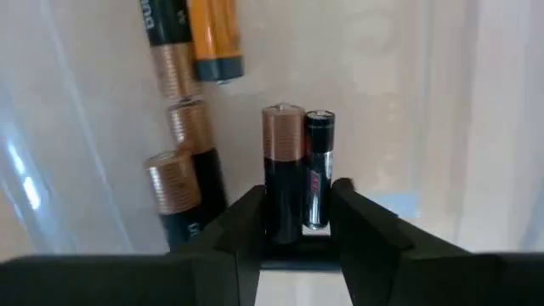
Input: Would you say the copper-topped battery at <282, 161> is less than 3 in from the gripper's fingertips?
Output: yes
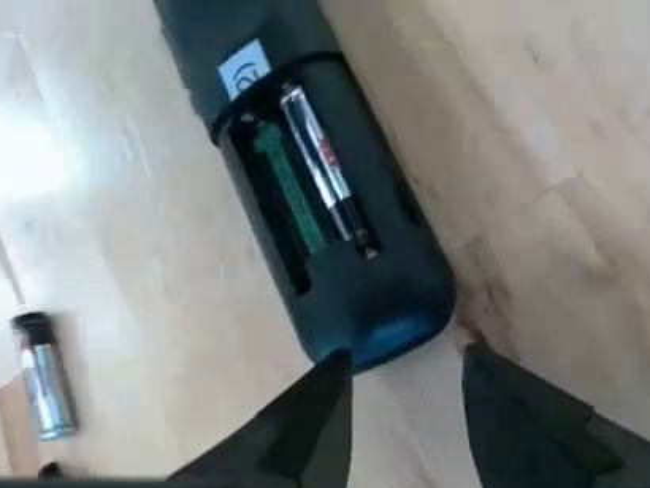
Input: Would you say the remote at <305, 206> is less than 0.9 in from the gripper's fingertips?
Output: no
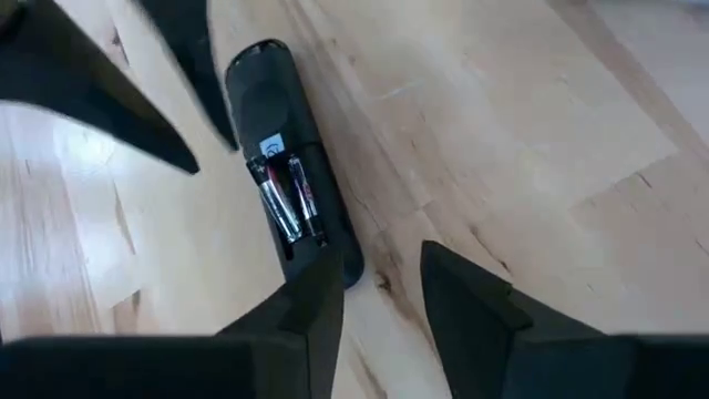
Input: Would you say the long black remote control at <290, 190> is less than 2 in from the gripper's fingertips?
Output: no
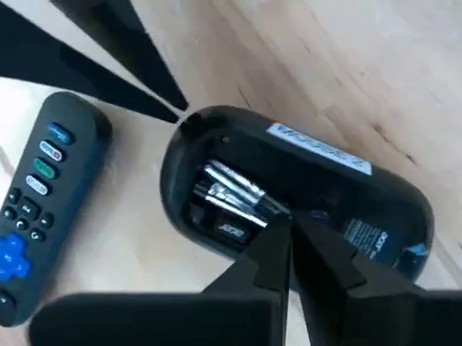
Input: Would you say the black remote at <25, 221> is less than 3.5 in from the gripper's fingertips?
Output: no
